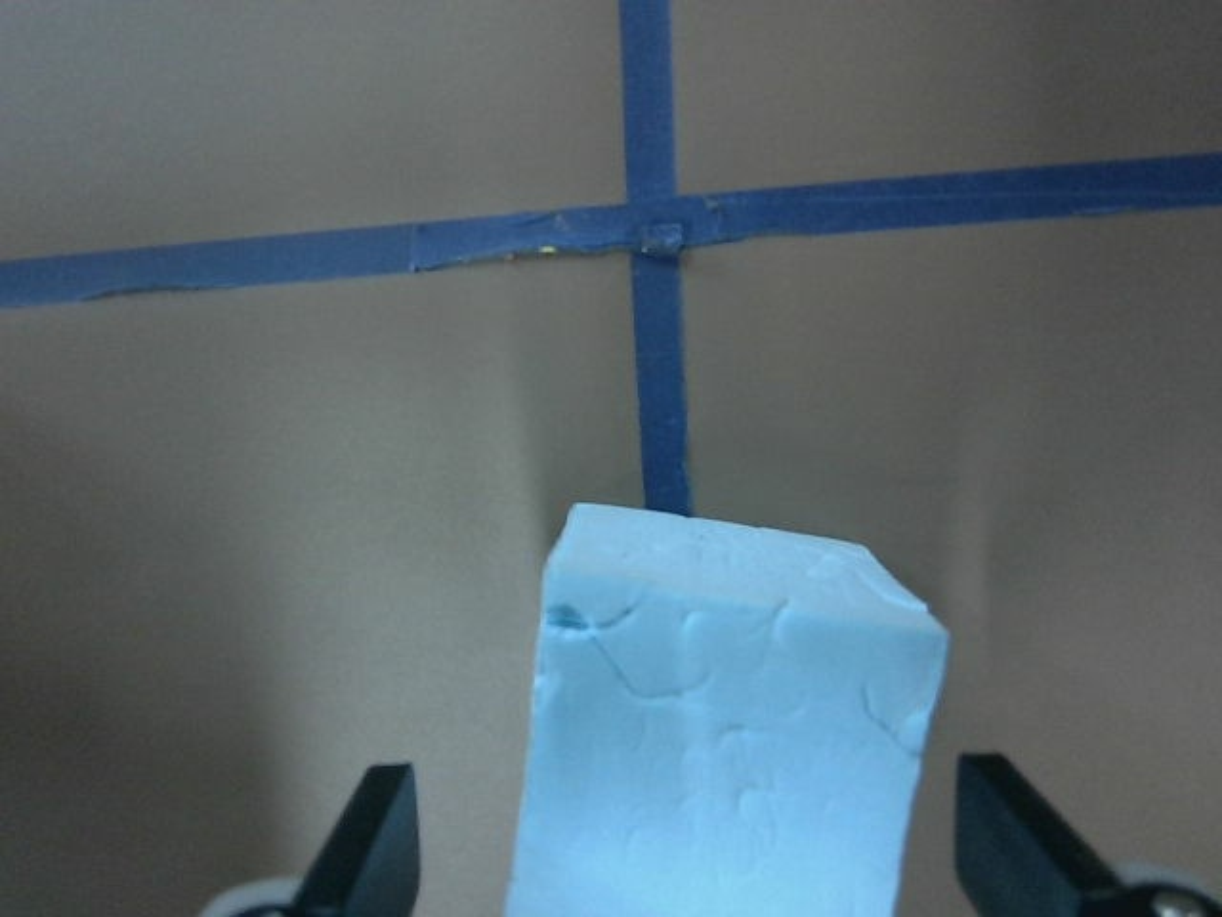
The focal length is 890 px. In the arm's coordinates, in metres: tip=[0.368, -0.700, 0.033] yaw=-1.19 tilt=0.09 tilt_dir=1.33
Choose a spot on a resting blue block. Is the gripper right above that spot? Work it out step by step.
Resting blue block: pixel (736, 677)
Spot straight below the gripper: (680, 778)
Offset right in the image ~ 0.009 m
Offset up in the image ~ 0.028 m
Image right, in the arm's axes = (cos(yaw), sin(yaw)) = (cos(-1.19), sin(-1.19)) = (0.372, -0.928)
Image up, in the arm's axes = (-sin(yaw), cos(yaw)) = (0.928, 0.372)
Move = offset right * image right + offset up * image up = 0.009 * (0.372, -0.928) + 0.028 * (0.928, 0.372) = (0.029, 0.002) m
Goal = tip + move = (0.368, -0.700) + (0.029, 0.002) = (0.397, -0.698) m
Length of the move = sqrt(0.029**2 + 0.002**2) = 0.029 m
Lined up (within 0.02 m)? 0.029 >= 0.02, so no
